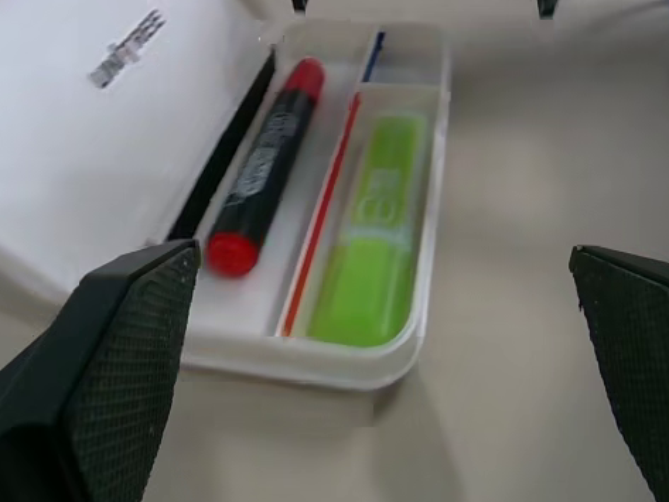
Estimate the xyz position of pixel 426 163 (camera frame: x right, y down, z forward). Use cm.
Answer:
(3.1, -3.0, 19.0)

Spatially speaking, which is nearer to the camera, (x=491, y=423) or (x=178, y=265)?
(x=178, y=265)

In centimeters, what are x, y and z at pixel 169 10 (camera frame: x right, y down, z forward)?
(-5.9, -8.6, 19.7)

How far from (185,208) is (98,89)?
0.145 feet

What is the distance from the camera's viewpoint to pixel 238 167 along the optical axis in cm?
20.4

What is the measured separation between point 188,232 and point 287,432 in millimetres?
72

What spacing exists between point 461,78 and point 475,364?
0.142 metres

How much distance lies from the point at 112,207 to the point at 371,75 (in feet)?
0.429

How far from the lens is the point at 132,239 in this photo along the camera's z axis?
6.48 inches

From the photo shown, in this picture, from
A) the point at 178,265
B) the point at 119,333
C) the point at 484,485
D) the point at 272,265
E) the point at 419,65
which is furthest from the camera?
the point at 419,65

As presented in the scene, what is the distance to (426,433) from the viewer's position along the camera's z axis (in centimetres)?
14.6

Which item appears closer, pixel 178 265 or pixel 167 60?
pixel 178 265

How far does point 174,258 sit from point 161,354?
0.053ft

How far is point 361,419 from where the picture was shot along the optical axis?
151 mm

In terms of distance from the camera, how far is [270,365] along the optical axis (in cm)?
14.8

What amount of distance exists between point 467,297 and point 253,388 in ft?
0.229

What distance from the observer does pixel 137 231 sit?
6.55 inches

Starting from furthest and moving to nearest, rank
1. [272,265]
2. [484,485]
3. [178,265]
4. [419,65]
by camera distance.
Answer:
[419,65] → [272,265] → [484,485] → [178,265]

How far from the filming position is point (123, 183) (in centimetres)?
16.6

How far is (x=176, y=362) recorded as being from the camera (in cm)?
9.4

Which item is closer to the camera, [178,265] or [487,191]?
[178,265]

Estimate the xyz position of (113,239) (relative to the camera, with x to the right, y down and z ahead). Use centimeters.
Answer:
(-6.2, -0.3, 16.0)

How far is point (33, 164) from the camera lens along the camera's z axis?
14.6cm
